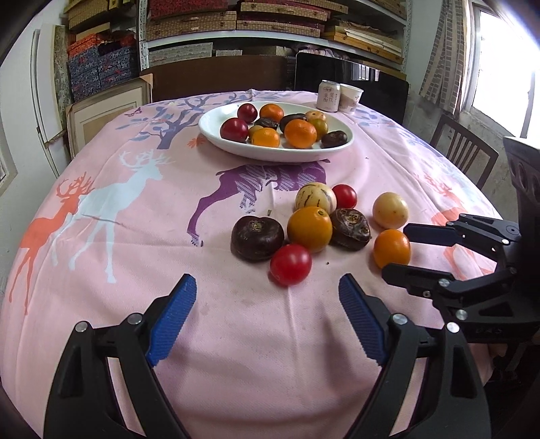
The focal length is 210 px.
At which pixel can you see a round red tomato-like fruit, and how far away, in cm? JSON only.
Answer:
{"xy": [290, 264], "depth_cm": 13.7}

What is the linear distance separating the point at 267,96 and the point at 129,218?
0.58 metres

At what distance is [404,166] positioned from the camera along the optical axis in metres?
0.31

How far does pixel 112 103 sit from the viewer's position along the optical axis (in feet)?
2.67

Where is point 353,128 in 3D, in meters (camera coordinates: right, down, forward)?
(0.202, -0.218, 0.420)

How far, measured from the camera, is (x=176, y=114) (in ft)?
1.41

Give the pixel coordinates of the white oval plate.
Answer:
(216, 133)

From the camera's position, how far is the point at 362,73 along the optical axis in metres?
1.02

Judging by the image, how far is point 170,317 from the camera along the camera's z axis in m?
0.08

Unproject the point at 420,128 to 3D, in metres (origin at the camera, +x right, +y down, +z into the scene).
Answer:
(1.246, -0.761, 1.213)

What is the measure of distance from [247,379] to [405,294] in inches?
5.52

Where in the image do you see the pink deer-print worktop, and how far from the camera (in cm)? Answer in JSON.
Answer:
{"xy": [135, 236], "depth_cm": 16.7}

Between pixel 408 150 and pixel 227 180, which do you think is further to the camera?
pixel 408 150

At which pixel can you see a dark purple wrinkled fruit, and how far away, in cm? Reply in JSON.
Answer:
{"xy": [257, 237], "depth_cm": 15.6}

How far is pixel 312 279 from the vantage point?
6.02 inches

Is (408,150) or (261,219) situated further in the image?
(408,150)

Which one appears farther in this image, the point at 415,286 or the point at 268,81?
the point at 268,81

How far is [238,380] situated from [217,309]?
0.05 metres

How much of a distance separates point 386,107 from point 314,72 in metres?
0.65

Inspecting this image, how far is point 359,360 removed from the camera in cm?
10.6

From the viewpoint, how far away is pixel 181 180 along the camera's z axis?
9.25 inches
